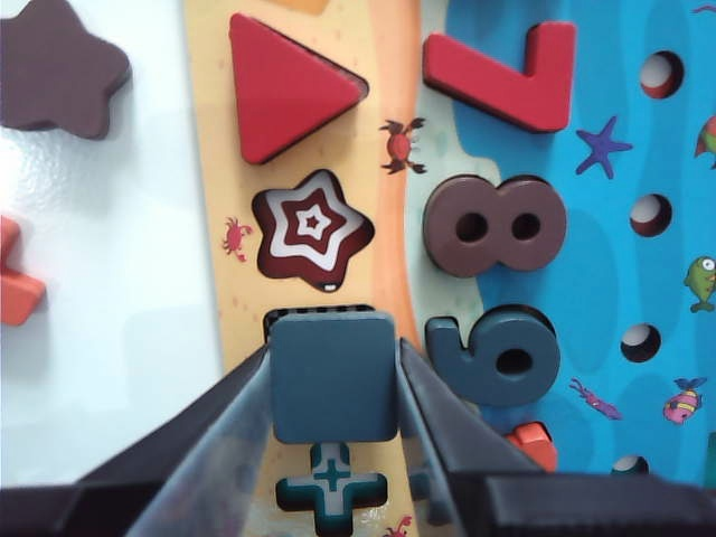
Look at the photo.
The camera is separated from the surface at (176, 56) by 139 mm.
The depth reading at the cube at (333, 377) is 113 mm.
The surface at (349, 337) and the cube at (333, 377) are 10 mm apart.
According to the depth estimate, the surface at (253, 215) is 147 mm from the camera.
